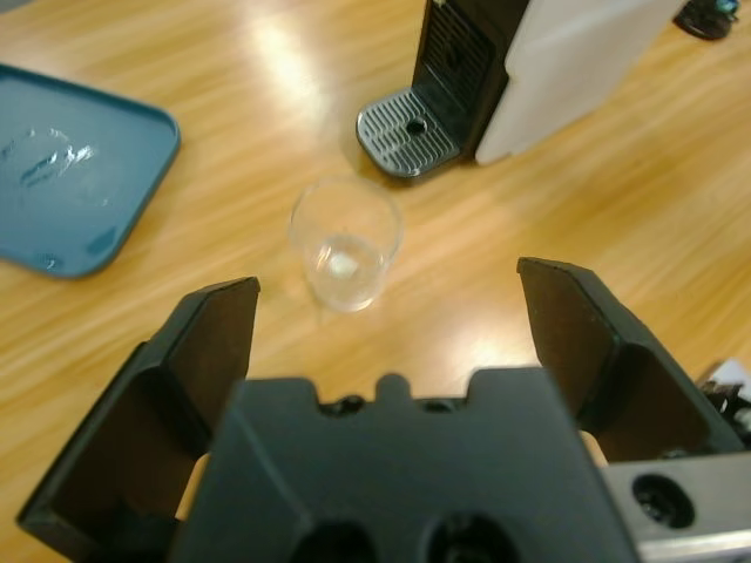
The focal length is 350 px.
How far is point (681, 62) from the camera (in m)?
0.424
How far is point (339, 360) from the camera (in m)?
0.278
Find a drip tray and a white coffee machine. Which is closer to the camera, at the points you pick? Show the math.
Drip tray: at (400, 134), depth ~ 31.6 cm
White coffee machine: at (509, 69), depth ~ 23.7 cm
Depths: 23.7 < 31.6
Closer: white coffee machine
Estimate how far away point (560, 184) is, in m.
0.349
